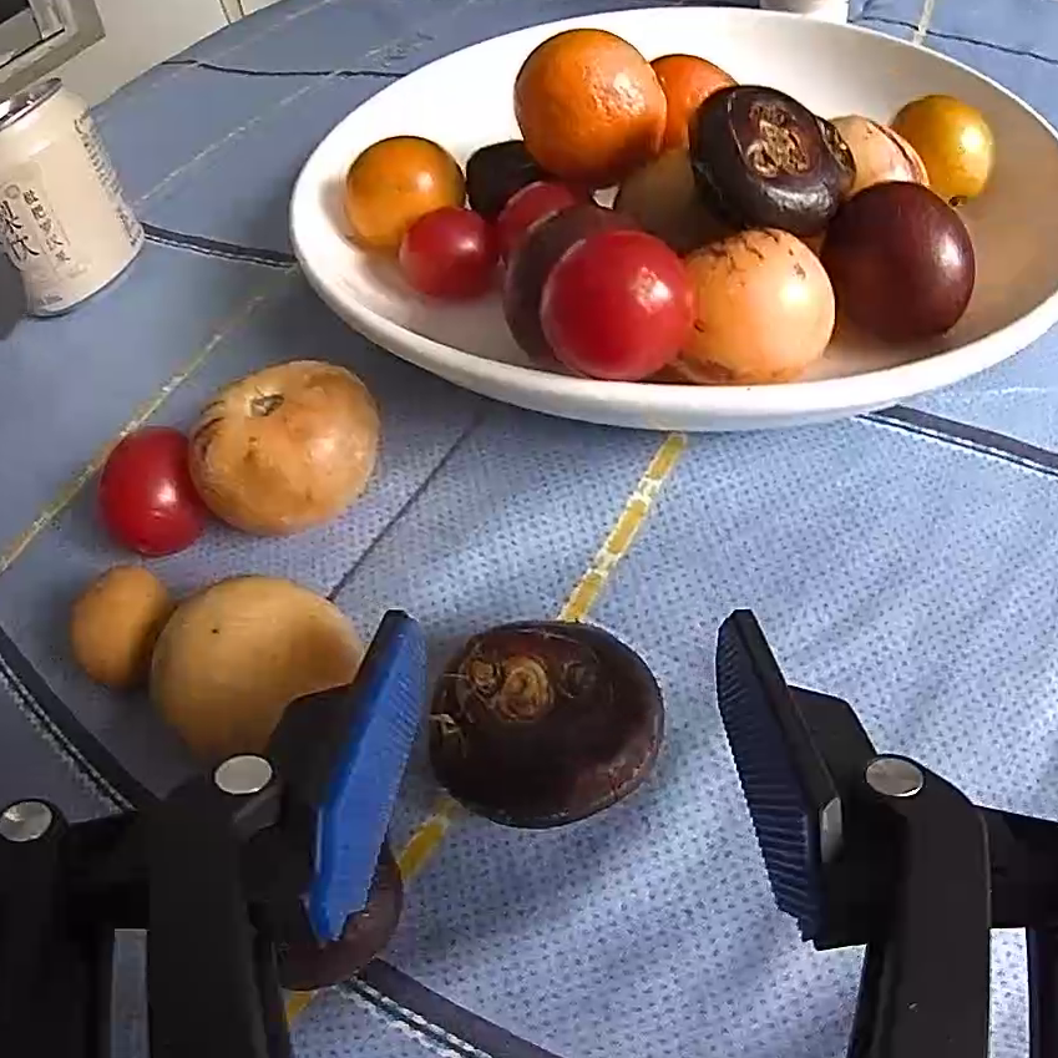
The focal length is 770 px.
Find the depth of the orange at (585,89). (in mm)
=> 188 millimetres
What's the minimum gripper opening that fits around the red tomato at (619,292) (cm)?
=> 2.9 centimetres
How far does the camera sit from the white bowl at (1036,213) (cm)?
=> 20.2 centimetres
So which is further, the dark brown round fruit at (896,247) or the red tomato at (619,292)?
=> The dark brown round fruit
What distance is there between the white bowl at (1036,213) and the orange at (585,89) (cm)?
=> 14.4 centimetres
